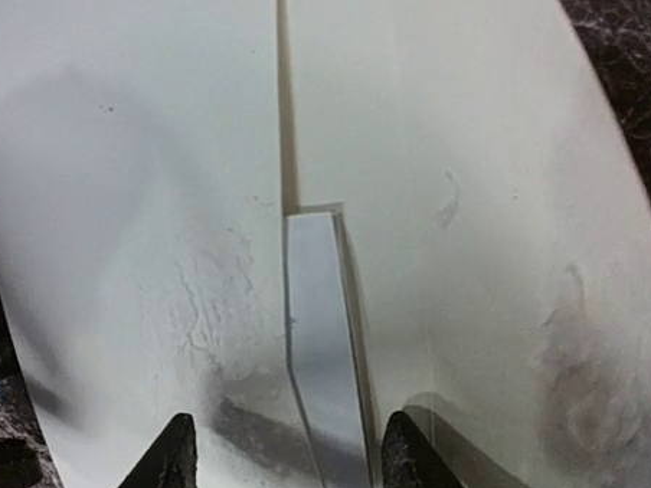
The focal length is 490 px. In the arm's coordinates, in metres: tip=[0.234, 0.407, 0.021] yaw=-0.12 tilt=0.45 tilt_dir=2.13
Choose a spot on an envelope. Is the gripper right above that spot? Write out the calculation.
Envelope: pixel (280, 26)
Spot straight below the gripper: (295, 424)
Error right in the picture ≈ -0.003 m
Error up in the picture ≈ 0.082 m
Picture right, in the arm's axes = (cos(yaw), sin(yaw)) = (cos(-0.12), sin(-0.12)) = (0.993, -0.120)
Picture up, in the arm's axes = (-sin(yaw), cos(yaw)) = (0.120, 0.993)
Move = error right * picture right + error up * picture up = -0.003 * (0.993, -0.120) + 0.082 * (0.120, 0.993) = (0.007, 0.082) m
Target = tip + move = (0.234, 0.407) + (0.007, 0.082) = (0.241, 0.489) m
Length of the move = sqrt(0.007^2 + 0.082^2) = 0.082 m
Lined up (within 0.02 m)? 0.082 >= 0.02, so no
